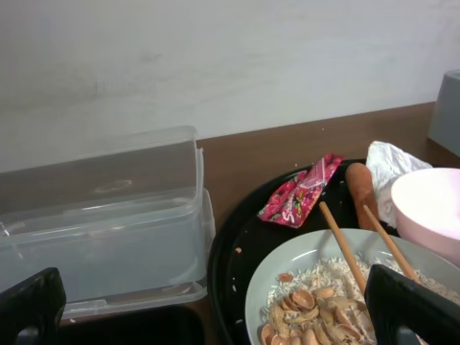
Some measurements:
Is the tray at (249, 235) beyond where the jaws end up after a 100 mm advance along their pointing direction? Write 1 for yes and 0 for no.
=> 1
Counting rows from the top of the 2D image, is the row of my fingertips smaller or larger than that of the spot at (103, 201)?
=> larger
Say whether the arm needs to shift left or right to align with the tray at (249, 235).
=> right
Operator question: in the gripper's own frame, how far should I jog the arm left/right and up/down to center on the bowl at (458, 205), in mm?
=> 263 mm right, 107 mm down
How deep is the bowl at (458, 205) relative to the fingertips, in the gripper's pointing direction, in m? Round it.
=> 0.22 m
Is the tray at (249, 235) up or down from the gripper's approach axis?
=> down
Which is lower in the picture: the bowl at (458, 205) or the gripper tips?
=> the gripper tips
